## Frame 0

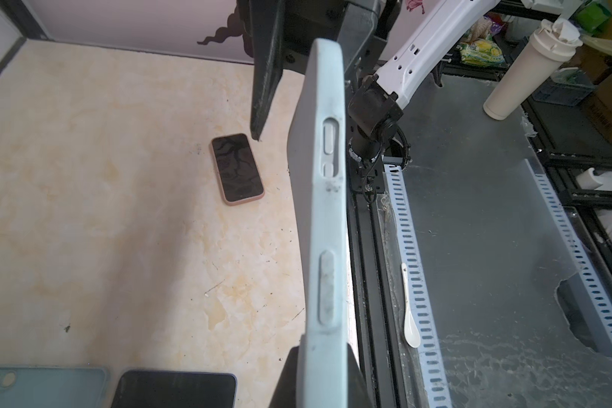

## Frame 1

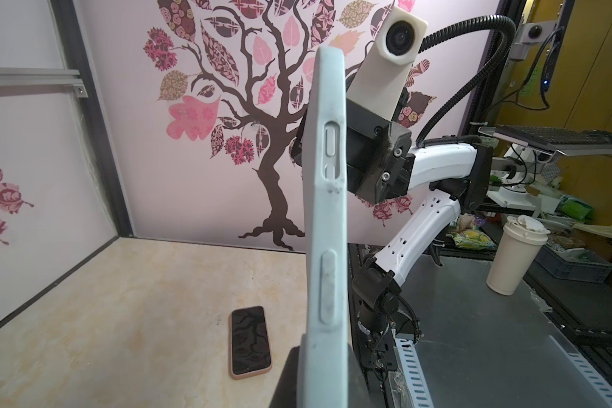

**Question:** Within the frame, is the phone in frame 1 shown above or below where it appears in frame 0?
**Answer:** below

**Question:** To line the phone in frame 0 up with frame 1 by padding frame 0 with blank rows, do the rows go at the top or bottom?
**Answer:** top

